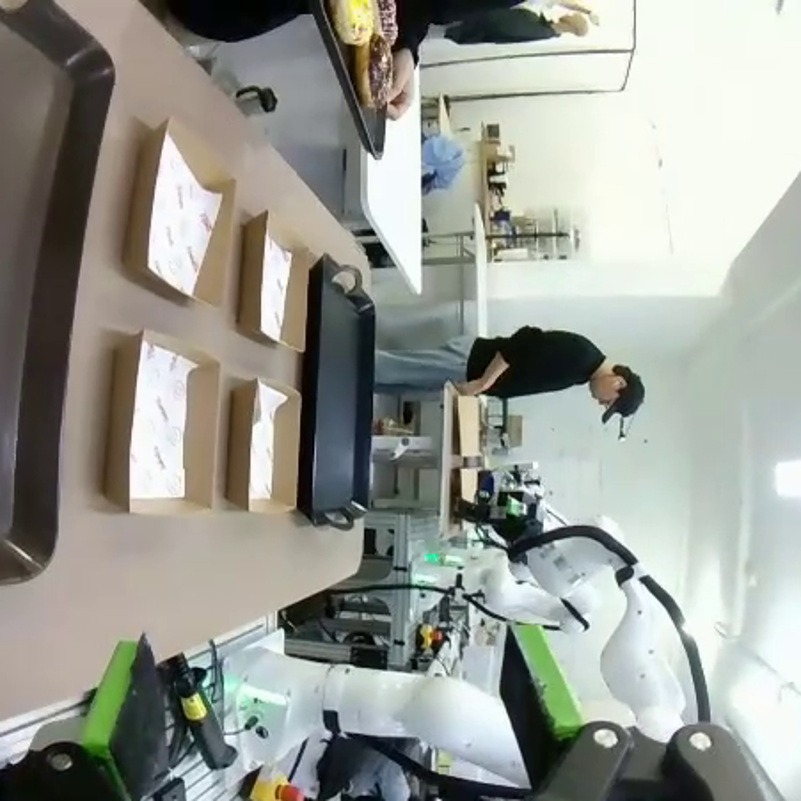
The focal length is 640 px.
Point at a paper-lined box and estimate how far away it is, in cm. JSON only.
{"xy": [166, 382], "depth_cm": 55.9}
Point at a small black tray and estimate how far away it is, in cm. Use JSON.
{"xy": [336, 448], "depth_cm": 100.5}
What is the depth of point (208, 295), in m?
0.613
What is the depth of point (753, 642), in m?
2.884
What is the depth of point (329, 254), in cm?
98.2
